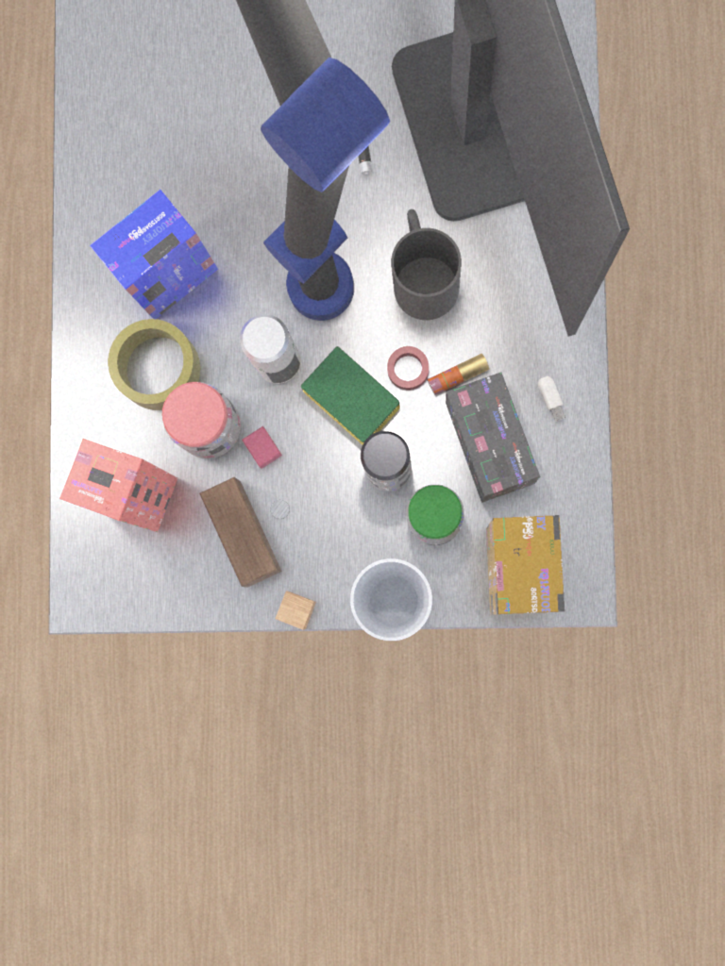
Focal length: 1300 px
Seen from the camera, the spot at (76,728) lies at a depth of 2.17 metres.
The z-distance from the camera to the can @ (386,460) is 1.36 metres.
Of the spot at (514,76) and the mug @ (426,271), the shallower in depth is the spot at (514,76).
In this image, the depth of the box @ (118,485) is roughly 1.32 metres.
Between the spot at (466,418) and the spot at (106,647), the one closer to the camera is the spot at (466,418).
